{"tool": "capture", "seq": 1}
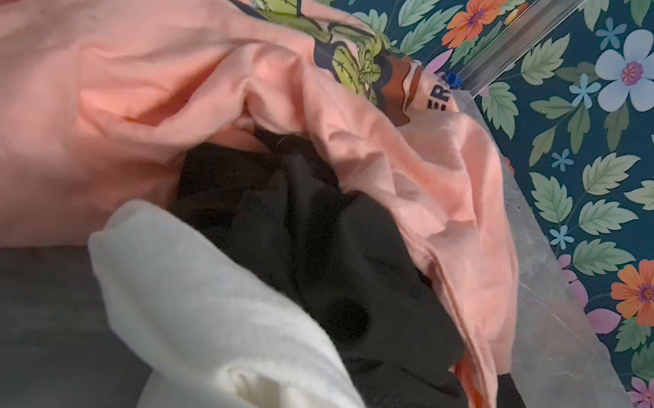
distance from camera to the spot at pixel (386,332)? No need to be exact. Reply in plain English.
I'd say 7 inches.
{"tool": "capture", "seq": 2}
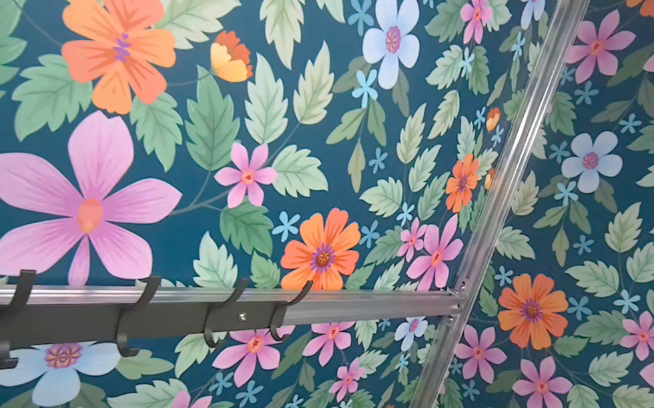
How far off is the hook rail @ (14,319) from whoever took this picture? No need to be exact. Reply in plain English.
It's about 13 inches away.
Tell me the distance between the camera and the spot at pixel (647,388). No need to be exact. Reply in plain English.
Roughly 22 inches.
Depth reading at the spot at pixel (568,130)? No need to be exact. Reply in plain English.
About 27 inches from the camera.
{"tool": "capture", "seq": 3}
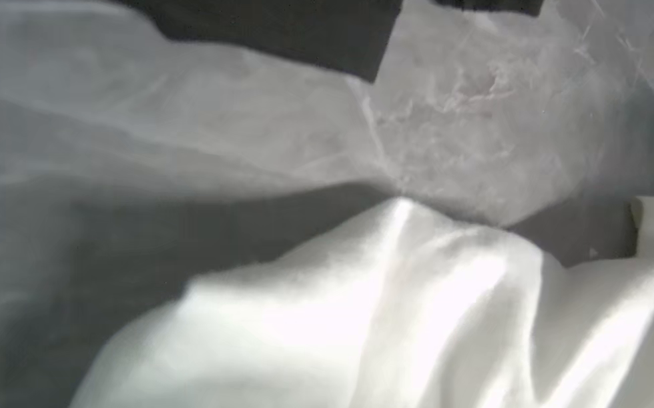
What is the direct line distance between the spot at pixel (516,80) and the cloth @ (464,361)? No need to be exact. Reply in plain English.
~4 inches
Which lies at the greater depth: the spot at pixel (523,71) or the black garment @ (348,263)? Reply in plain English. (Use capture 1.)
The spot at pixel (523,71) is the farther one.
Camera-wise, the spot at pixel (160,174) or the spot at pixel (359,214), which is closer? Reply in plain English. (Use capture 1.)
The spot at pixel (359,214) is nearer.
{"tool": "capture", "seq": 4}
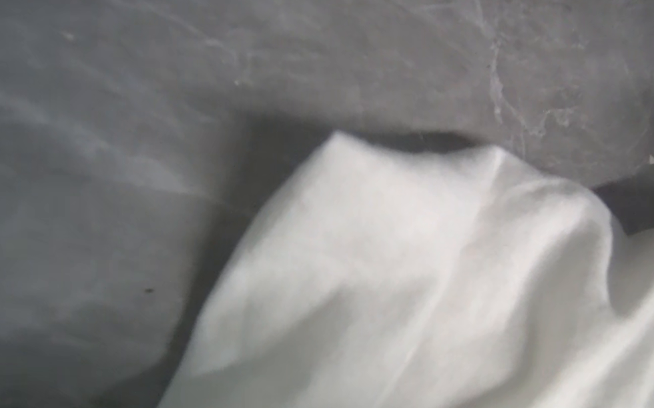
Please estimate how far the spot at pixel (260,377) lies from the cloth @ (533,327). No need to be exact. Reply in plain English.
About 3 inches.
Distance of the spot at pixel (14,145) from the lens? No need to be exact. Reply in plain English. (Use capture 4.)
3 inches, roughly.
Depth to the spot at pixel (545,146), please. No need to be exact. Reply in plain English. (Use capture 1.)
I'd say 24 inches.
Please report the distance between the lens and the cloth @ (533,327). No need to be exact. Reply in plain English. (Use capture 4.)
Close to 4 inches.
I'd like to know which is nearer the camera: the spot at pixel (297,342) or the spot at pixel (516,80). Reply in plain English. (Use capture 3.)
That's the spot at pixel (297,342).
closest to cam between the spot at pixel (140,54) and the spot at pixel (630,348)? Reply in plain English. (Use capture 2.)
Looks like the spot at pixel (140,54).
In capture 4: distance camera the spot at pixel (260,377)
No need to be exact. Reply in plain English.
3 inches or so.
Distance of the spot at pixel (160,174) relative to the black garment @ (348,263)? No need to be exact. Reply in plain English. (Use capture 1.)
Somewhere around 4 inches.
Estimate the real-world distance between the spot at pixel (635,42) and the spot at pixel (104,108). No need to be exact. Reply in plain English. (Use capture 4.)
I'd say 8 inches.
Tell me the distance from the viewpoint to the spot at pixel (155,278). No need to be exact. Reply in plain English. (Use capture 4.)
Close to 4 inches.
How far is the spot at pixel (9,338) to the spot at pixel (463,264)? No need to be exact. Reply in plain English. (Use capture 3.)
Straight line: 4 inches.
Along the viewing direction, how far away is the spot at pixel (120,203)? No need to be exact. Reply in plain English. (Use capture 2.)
15 inches or so.
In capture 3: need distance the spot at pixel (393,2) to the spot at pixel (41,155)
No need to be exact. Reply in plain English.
It's about 3 inches.
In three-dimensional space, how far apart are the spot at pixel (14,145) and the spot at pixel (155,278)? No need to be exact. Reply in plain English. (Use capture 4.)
Estimated: 1 inch.
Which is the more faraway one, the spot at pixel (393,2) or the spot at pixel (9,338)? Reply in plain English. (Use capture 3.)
The farther one is the spot at pixel (393,2).
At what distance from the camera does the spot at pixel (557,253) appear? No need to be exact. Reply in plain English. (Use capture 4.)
Estimated at 4 inches.
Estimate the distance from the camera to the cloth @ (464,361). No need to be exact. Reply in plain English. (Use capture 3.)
Estimated at 4 inches.
